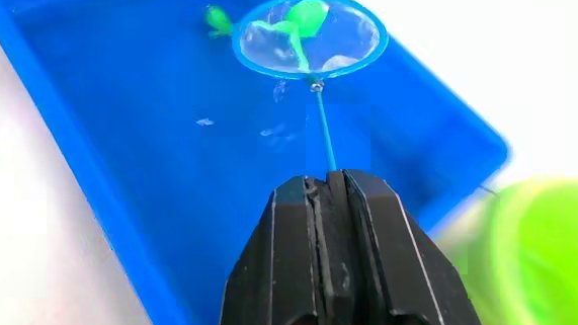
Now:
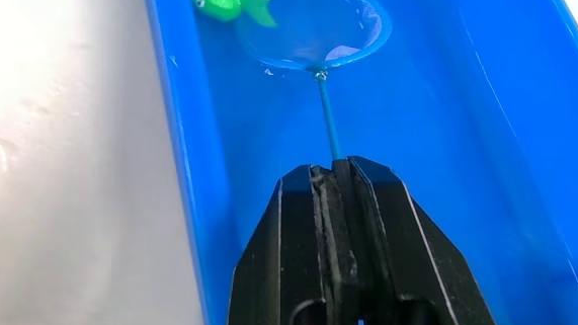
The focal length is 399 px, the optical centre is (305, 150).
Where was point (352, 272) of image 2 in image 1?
on the gripper
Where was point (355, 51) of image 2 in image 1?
moved
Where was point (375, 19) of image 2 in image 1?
moved
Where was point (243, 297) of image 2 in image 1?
on the gripper
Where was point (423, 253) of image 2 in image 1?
on the gripper
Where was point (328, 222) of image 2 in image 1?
on the gripper
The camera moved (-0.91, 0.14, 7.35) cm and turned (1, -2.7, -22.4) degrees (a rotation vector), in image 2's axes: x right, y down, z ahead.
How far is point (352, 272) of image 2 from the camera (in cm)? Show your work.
In image 1: it moves with the camera, so can't triangulate
Estimated depth ≈ 6.1 cm
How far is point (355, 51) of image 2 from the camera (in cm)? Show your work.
In image 1: it moved, so can't triangulate
Estimated depth ≈ 17.1 cm
